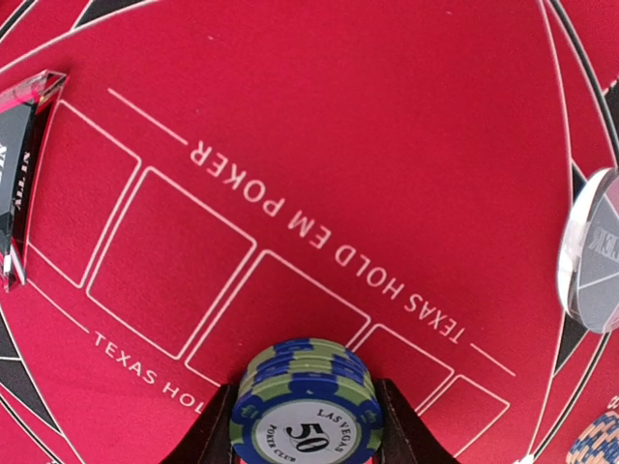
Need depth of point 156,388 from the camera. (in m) 0.093 metres
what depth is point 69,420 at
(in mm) 98 millimetres
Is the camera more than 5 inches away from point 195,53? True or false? false
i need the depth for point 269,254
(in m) 0.084 metres
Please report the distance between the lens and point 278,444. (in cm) 7.4 centimetres
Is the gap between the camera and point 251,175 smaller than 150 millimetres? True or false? true
